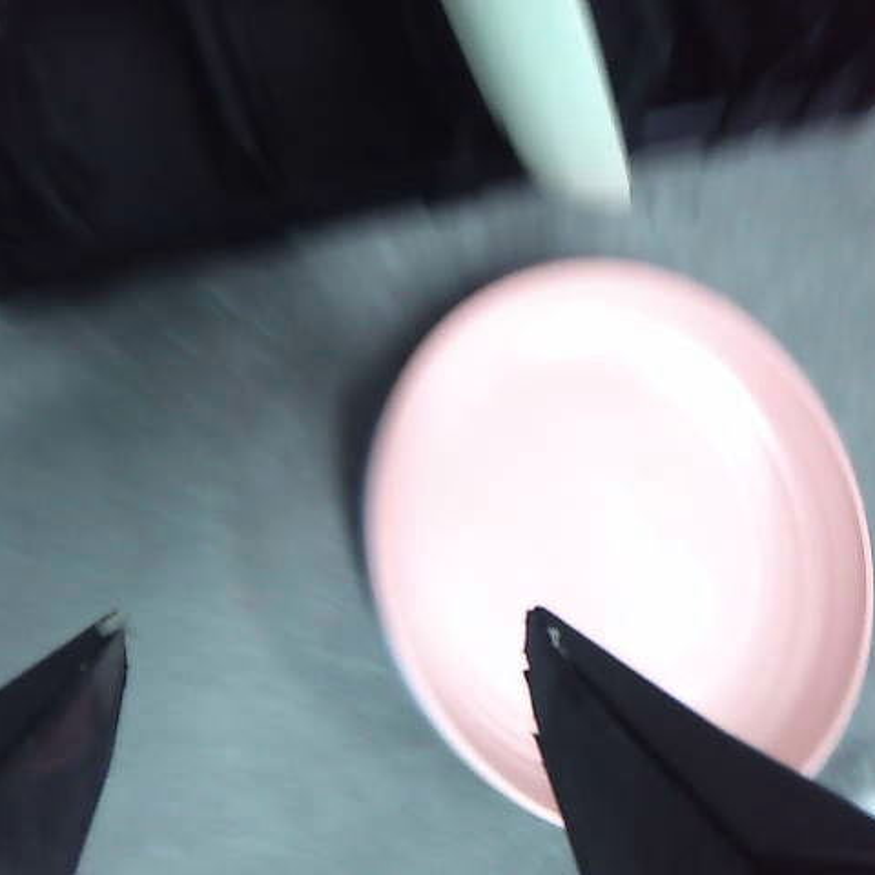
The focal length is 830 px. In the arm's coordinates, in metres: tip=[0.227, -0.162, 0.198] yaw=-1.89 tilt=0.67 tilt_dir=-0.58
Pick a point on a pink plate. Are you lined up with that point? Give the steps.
Pink plate: at (624, 520)
Spot straight below the gripper: (231, 663)
Error right in the image ≈ 0.152 m
Error up in the image ≈ 0.053 m
Image right, in the arm's axes = (cos(yaw), sin(yaw)) = (cos(-1.89), sin(-1.89)) = (-0.314, -0.949)
Image up, in the arm's axes = (-sin(yaw), cos(yaw)) = (0.949, -0.314)
Move = error right × image right + error up × image up = 0.152 × (-0.314, -0.949) + 0.053 × (0.949, -0.314) = (0.003, -0.161) m
Goal = tip + move = (0.227, -0.162) + (0.003, -0.161) = (0.230, -0.323) m
Length of the move = √(0.003² + (-0.161)²) = 0.161 m
Lined up (within 0.02 m)? 0.161 ≥ 0.02, so no
